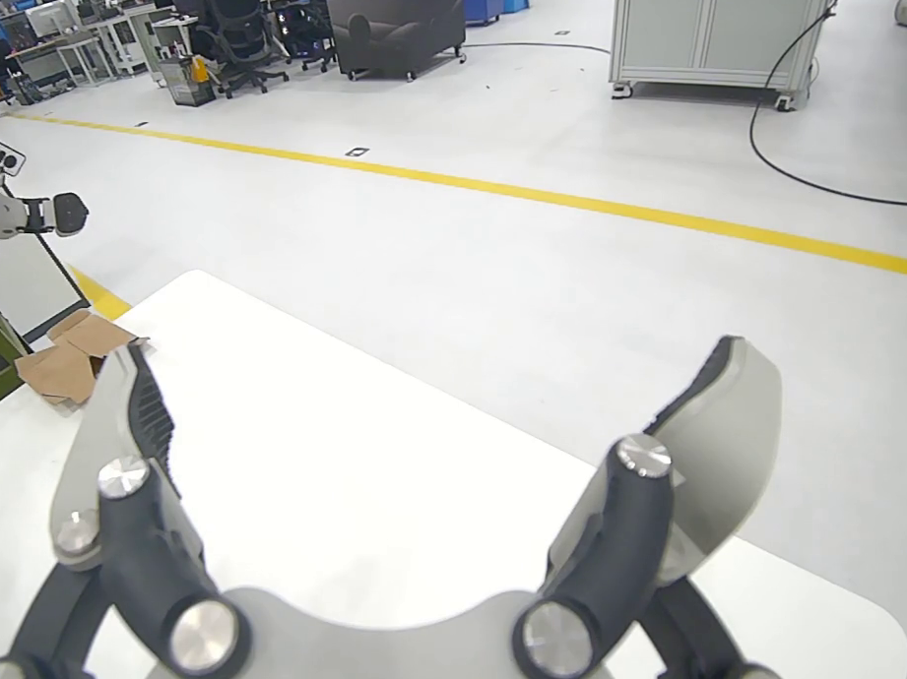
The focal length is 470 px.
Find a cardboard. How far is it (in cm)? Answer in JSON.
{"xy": [61, 372], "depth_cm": 64.2}
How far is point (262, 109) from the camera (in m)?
3.466
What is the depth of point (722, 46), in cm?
244.7
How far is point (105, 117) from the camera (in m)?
3.658
